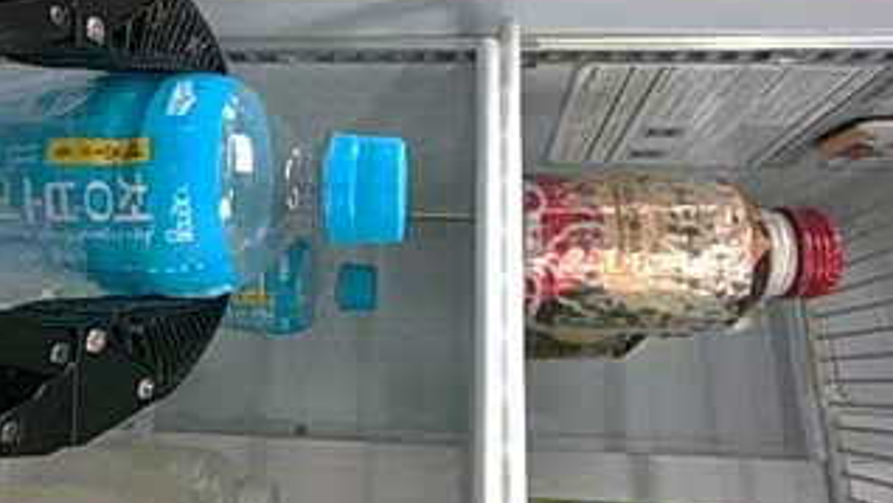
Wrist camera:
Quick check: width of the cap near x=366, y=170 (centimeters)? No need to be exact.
2 centimeters

